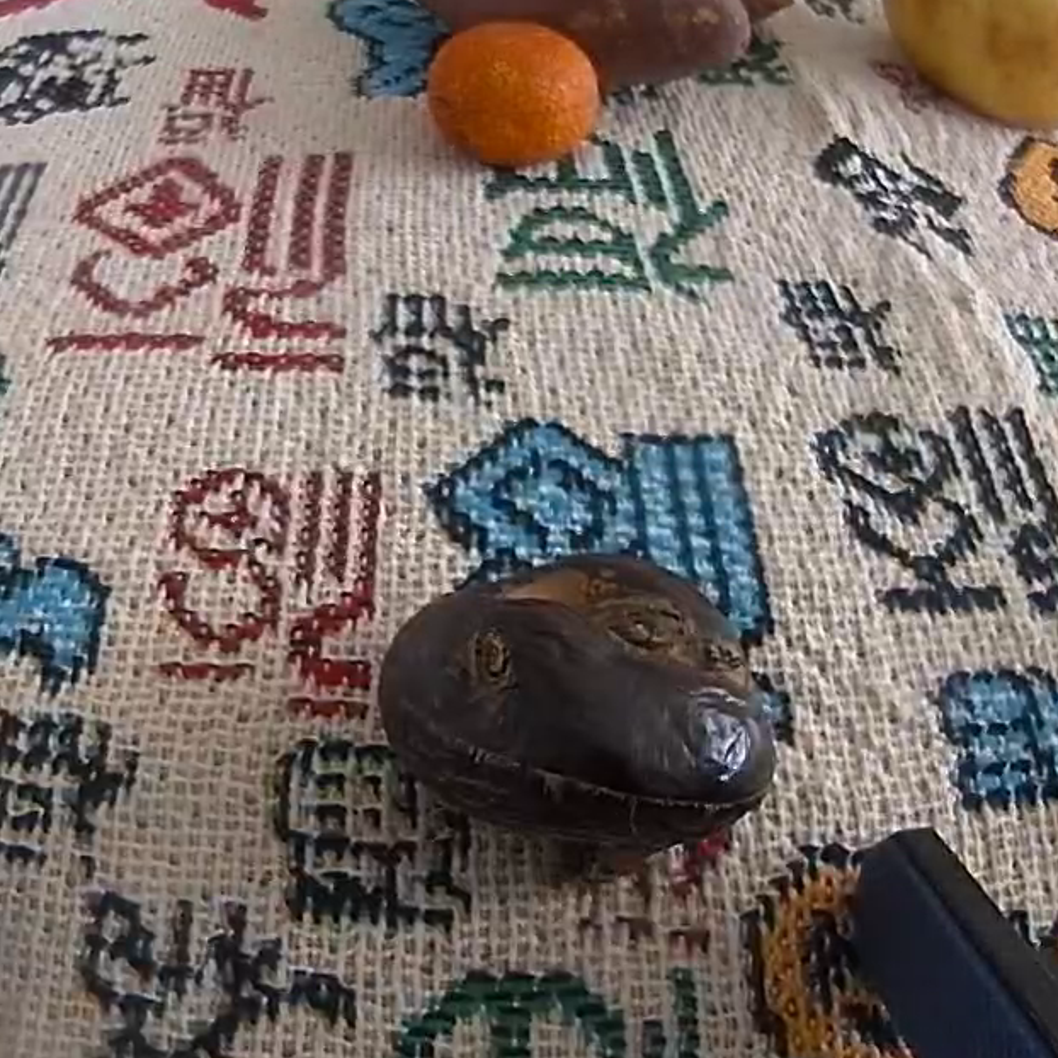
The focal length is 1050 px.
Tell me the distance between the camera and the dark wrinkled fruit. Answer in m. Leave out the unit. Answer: 0.096
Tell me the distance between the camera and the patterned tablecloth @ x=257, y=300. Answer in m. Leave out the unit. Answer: 0.168
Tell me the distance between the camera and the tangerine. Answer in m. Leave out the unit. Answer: 0.176
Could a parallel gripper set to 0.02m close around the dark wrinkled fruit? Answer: No.
